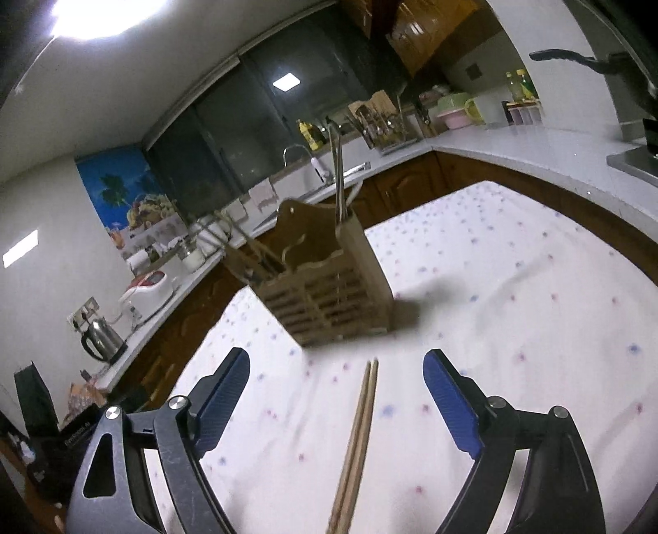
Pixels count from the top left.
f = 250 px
- sensor-to-rice cooker at pixel 150,291 distance: 41.2 in
- measured depth of the slotted wooden utensil holder at pixel 329,299: 11.6 in
- distant one of the spot at 166,123, the spot at 439,220: The spot at 166,123
- measured depth of the dotted white tablecloth at pixel 513,308: 8.4 in
- the spot at 228,232 depth: 80.7 in
- the spot at 228,454 z distance from camera: 9.3 in
- estimated depth of the spot at 439,224: 17.8 in
